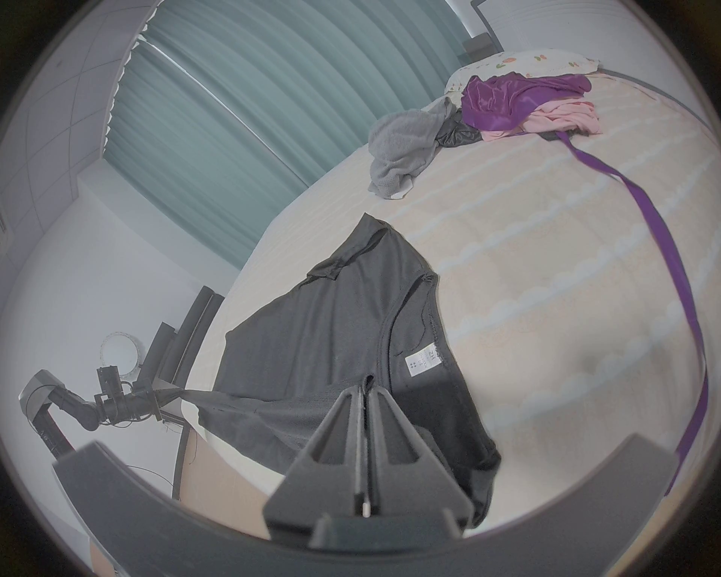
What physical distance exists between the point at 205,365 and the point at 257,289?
38.7 centimetres

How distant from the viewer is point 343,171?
83.8 cm

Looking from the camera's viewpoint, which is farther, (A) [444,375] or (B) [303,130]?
(B) [303,130]

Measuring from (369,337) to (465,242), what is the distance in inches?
6.06

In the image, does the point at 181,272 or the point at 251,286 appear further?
the point at 181,272

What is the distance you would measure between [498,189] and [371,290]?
22.2 centimetres

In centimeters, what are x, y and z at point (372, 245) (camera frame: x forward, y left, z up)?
(30.7, -2.1, 7.0)

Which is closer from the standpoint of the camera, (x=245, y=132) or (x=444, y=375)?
(x=444, y=375)

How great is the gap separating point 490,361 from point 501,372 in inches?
0.47

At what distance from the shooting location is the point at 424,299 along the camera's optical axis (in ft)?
0.65

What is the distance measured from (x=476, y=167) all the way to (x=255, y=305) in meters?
0.63

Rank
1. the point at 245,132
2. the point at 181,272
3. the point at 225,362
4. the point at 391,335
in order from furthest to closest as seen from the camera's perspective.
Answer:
the point at 181,272
the point at 245,132
the point at 225,362
the point at 391,335

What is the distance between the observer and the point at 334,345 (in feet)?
0.79

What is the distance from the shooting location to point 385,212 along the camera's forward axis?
350 mm

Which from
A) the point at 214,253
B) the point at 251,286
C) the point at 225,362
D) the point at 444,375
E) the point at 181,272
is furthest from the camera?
the point at 214,253

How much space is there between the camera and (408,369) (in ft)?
0.55

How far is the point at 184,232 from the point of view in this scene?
1.89 meters

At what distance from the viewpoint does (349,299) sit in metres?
0.27

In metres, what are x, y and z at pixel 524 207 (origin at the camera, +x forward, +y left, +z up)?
(0.170, -0.188, 0.092)

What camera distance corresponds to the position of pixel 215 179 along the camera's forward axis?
1.42m

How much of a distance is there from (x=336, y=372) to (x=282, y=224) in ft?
3.23

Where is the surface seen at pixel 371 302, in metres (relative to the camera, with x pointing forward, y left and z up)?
(0.240, -0.015, -0.017)

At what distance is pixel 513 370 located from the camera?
0.11 meters
